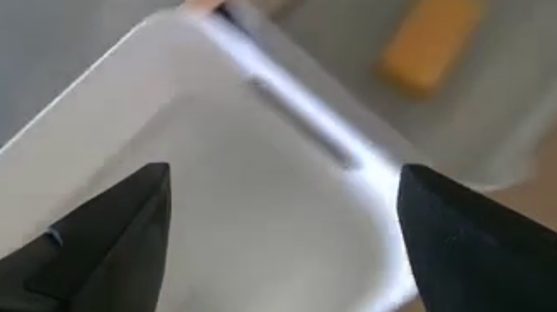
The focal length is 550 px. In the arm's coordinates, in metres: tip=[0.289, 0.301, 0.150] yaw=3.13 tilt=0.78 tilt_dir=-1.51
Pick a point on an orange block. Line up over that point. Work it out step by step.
Orange block: at (431, 36)
Spot straight below the gripper: (291, 281)
Offset right in the image ≈ 0.076 m
Offset up in the image ≈ 0.116 m
Image right, in the arm's axes = (cos(yaw), sin(yaw)) = (cos(3.13), sin(3.13)) = (-1.000, 0.012)
Image up, in the arm's axes = (-sin(yaw), cos(yaw)) = (-0.012, -1.000)
Move = offset right × image right + offset up × image up = 0.076 × (-1.000, 0.012) + 0.116 × (-0.012, -1.000) = (-0.077, -0.115) m
New position = tip + move = (0.289, 0.301) + (-0.077, -0.115) = (0.212, 0.186) m
Distance to move = √((-0.077)² + (-0.115)²) = 0.138 m
Lined up to begin with (within 0.02 m)? 0.138 ≥ 0.02, so no
